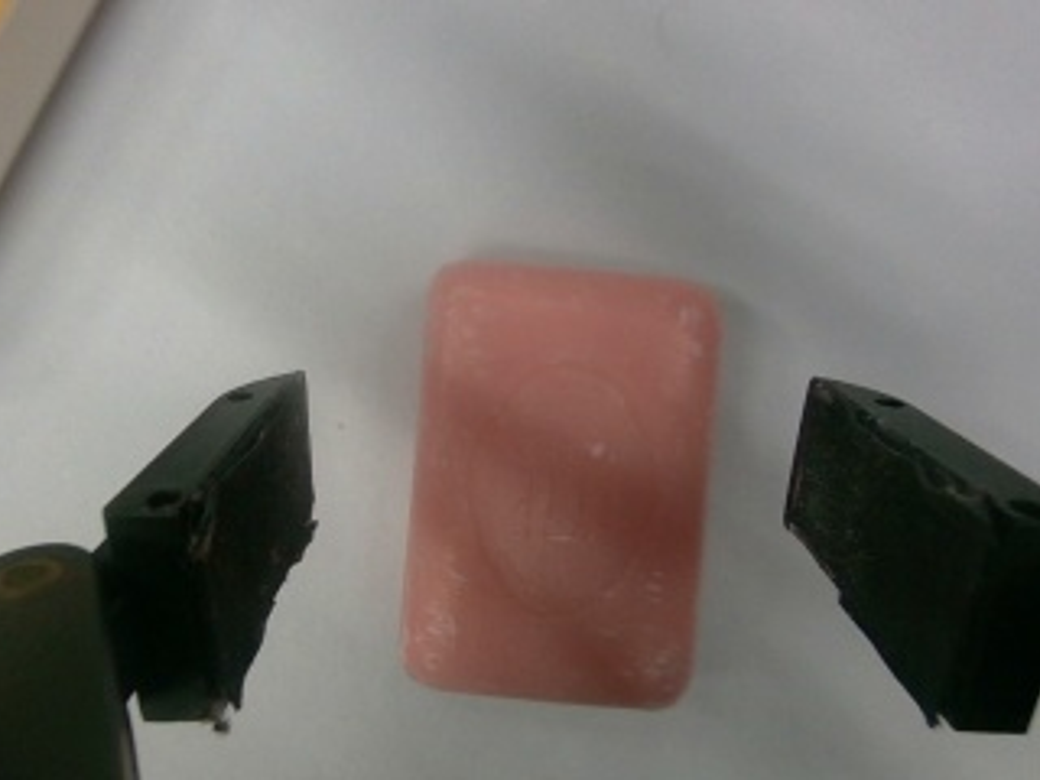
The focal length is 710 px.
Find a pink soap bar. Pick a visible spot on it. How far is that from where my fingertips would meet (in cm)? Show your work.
Where the fingertips would meet: at (535, 430), depth ≈ 11.2 cm
Pink soap bar: at (570, 362), depth ≈ 12.0 cm
Forward = object depth - fingertip depth = 12.0 - 11.2 = 0.8 cm
Right of the fingertips ≈ 0.6 cm
Down from the fingertips ≈ -1.1 cm
Straight-line distance = sqrt(forward^2 + right^2 + down^2) = sqrt(0.8^2 + 0.6^2 + (-1.1)^2) = 1.5 cm
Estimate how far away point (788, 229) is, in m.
0.148
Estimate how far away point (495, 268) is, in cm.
12.5
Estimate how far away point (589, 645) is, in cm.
12.0
